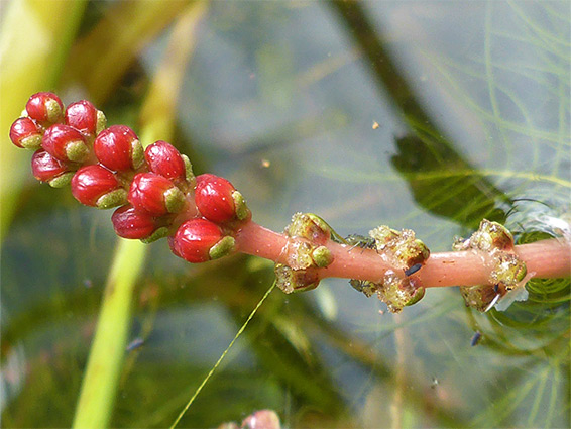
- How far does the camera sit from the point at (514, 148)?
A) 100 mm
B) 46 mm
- B
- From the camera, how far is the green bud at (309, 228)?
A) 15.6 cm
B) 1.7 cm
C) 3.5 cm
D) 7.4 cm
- C
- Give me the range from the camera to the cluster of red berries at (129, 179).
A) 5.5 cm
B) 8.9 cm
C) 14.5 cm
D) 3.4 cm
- D
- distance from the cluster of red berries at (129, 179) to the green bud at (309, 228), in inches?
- 0.3 in.
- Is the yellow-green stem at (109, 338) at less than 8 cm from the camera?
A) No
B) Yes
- B
